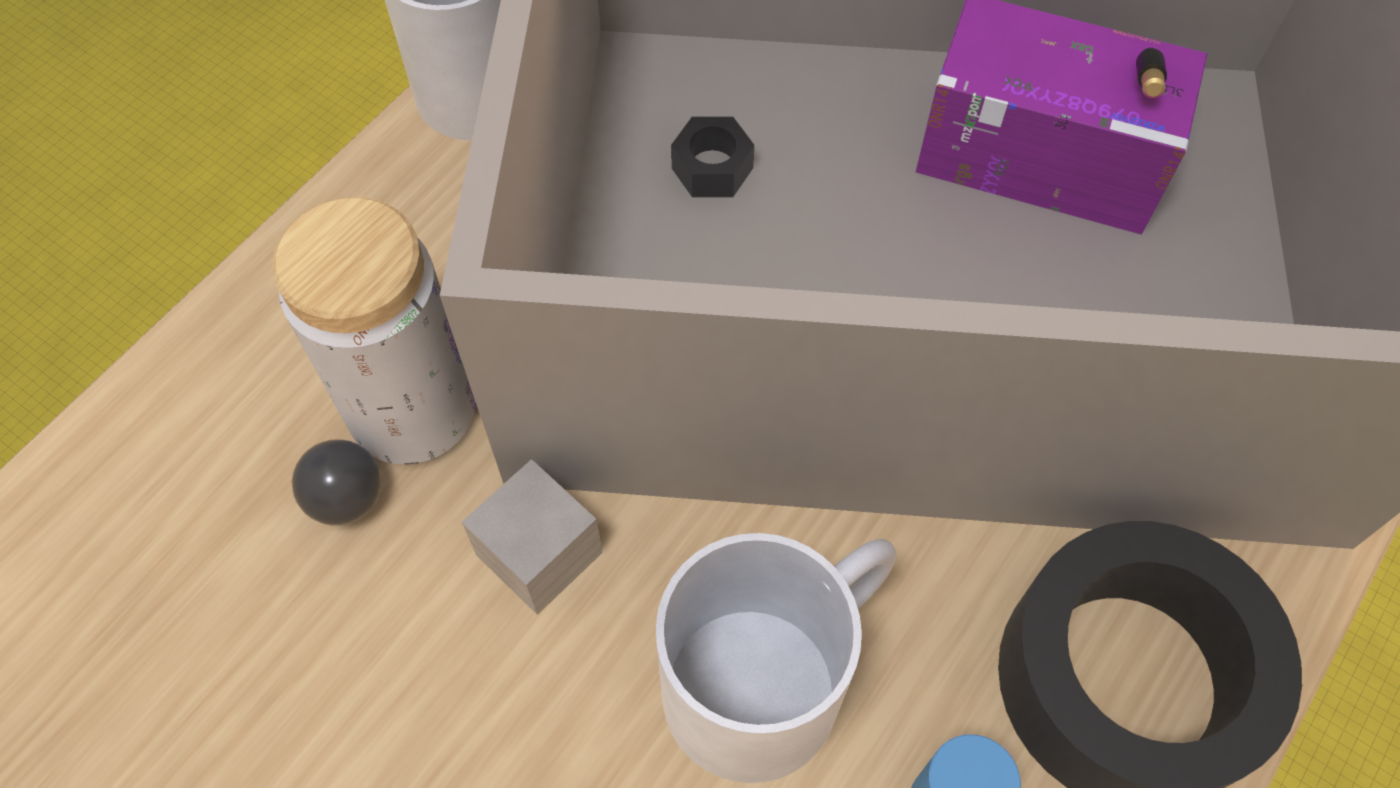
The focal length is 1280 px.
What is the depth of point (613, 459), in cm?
57.5
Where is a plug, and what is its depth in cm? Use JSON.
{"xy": [1151, 72], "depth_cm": 60.7}
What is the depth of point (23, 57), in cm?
195.4
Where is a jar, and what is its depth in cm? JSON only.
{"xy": [375, 327], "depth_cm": 50.9}
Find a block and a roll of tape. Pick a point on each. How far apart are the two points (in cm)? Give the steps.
Block: pixel (534, 536), depth ≈ 55.4 cm
Roll of tape: pixel (1197, 602), depth ≈ 55.5 cm
Difference in the image plane ≈ 28.9 cm
Depth difference = 55.5 - 55.4 = 0.1 cm
Distance = √(difference in the image plane² + depth difference²) = √(28.9² + 0.1²) = 28.9 cm
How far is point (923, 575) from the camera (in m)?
0.59
